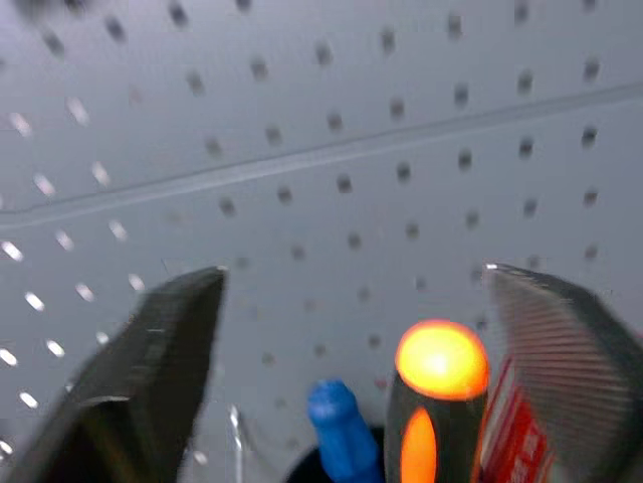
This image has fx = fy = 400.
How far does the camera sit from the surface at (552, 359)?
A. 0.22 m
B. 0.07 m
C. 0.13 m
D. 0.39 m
B. 0.07 m
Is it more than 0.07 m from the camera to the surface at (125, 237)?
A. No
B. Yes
B. Yes
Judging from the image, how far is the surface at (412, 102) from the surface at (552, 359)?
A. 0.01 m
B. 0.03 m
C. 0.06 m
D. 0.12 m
D. 0.12 m
